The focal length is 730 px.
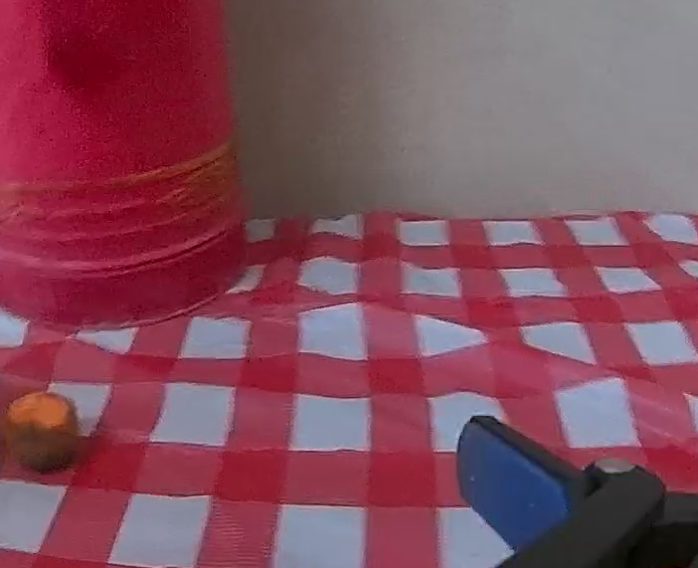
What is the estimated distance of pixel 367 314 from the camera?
361 millimetres

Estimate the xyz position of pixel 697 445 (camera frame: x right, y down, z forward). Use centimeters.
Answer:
(14.3, 6.5, 27.3)

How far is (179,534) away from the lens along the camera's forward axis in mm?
243

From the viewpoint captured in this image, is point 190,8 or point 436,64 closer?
point 190,8

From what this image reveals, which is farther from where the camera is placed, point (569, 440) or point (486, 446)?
point (569, 440)

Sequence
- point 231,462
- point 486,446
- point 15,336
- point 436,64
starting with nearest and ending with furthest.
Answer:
point 486,446, point 231,462, point 15,336, point 436,64

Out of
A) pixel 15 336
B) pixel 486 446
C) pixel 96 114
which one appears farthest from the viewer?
pixel 15 336

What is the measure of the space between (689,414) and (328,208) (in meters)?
0.284

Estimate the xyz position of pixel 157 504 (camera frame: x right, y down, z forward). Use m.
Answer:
(-0.068, 0.081, 0.256)

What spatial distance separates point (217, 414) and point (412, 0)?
0.281 metres

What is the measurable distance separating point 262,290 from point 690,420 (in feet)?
0.729

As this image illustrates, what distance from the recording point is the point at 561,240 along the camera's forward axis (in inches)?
17.31

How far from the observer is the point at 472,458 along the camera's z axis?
0.432 feet

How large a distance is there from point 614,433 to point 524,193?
23.7 centimetres

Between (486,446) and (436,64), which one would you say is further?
(436,64)

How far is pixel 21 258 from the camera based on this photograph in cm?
34.7

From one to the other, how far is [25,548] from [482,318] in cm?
23.5

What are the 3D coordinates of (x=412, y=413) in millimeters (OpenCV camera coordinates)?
(27, 53, 303)

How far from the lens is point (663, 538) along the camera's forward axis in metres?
0.085

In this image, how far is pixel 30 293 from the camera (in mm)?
354

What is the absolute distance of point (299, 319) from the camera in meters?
0.363

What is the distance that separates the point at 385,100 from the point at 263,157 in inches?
3.46

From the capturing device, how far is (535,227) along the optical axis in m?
0.459
